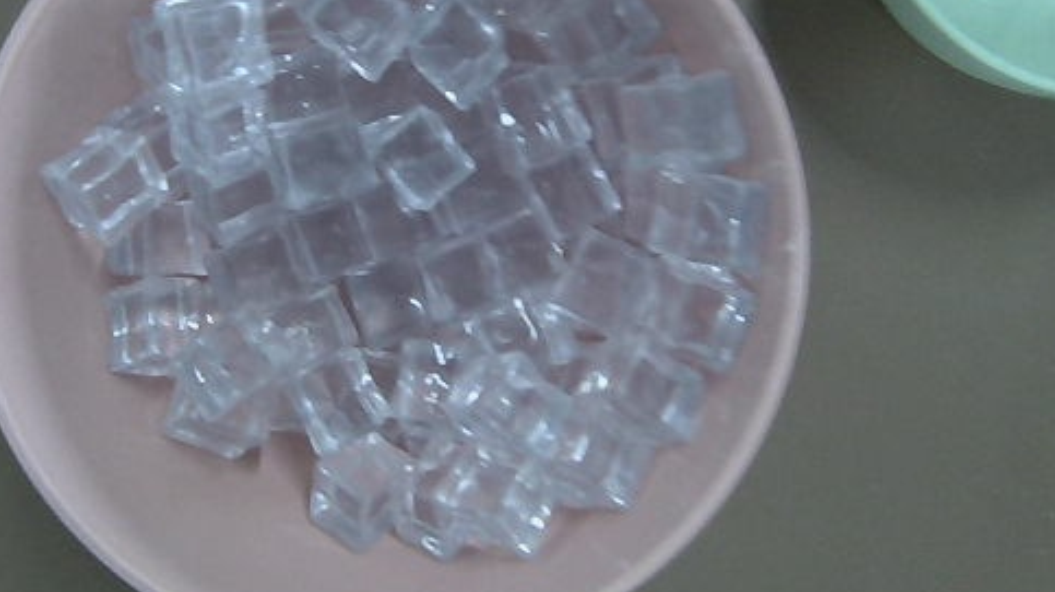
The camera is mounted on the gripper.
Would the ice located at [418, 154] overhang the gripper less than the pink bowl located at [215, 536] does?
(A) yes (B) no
(A)
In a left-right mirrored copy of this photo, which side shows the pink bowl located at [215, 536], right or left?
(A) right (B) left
(A)
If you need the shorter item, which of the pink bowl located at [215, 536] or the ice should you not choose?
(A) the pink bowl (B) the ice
(A)
